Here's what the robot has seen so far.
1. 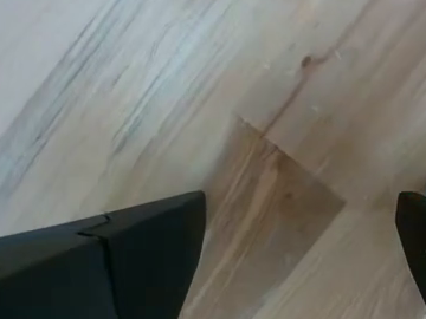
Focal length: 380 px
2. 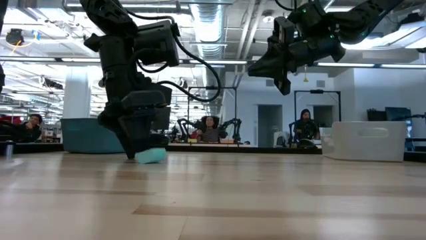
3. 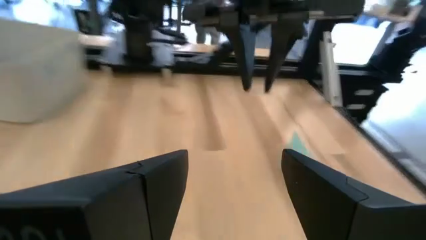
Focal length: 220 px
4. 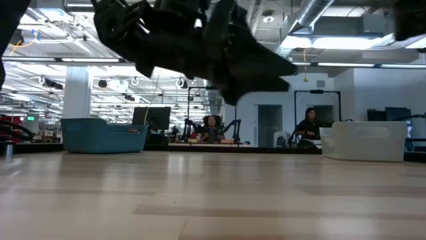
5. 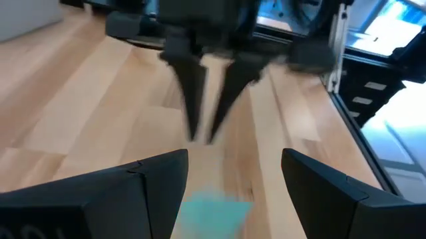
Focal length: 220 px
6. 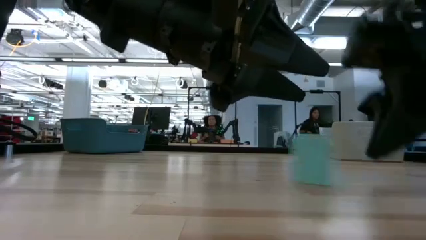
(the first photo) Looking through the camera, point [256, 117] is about 10.5 centimetres away.
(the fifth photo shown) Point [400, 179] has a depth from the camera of 149.4 centimetres.
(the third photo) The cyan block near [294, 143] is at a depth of 30.7 centimetres.
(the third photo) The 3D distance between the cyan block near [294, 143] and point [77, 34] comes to 35.1 centimetres.
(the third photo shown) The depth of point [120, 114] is 30.8 centimetres.
